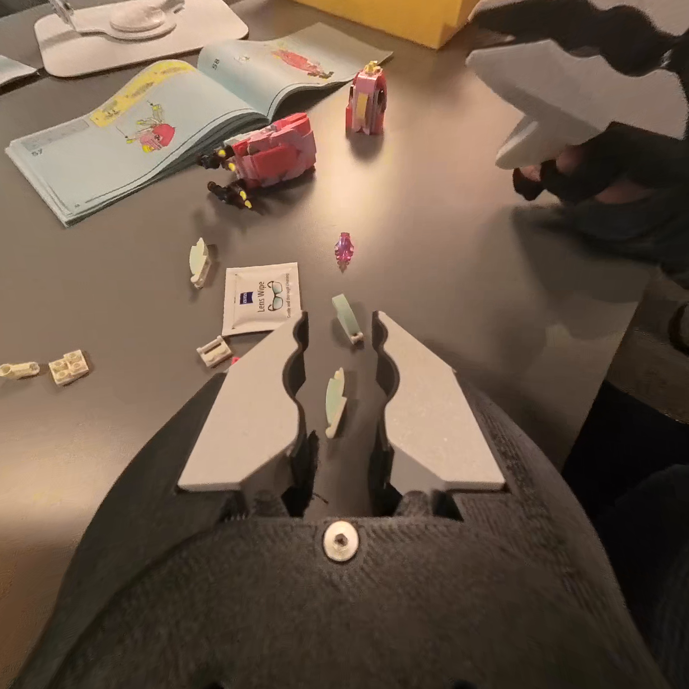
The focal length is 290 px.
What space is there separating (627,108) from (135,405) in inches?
10.82

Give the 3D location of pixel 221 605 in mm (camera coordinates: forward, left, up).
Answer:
(43, 18, -39)

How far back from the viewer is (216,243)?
216mm

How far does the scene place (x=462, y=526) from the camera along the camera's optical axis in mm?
52

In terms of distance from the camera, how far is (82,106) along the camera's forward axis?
0.286m

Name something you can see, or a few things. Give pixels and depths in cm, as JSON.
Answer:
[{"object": "wipe sachet", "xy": [260, 298], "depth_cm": 19.3}, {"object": "open instruction booklet", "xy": [149, 123], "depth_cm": 26.1}, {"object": "small pink model", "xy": [364, 100], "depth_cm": 24.9}, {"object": "grey table", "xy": [111, 298], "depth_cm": 19.4}, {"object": "yellow bin", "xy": [373, 18], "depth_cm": 36.0}]

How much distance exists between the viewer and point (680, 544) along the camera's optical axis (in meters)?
0.170

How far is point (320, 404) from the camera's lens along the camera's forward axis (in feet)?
0.549

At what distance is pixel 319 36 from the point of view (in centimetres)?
35.7

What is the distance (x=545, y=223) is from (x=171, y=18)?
1.630ft

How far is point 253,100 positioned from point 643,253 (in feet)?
1.184

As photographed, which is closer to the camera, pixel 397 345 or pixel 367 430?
pixel 397 345

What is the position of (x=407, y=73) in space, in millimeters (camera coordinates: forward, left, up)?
(325, -70, 305)

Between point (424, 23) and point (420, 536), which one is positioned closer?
point (420, 536)

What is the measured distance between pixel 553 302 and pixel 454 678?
220 mm

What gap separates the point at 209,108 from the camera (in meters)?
0.258

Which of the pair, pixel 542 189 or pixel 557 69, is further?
pixel 542 189

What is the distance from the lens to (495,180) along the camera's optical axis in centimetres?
25.2
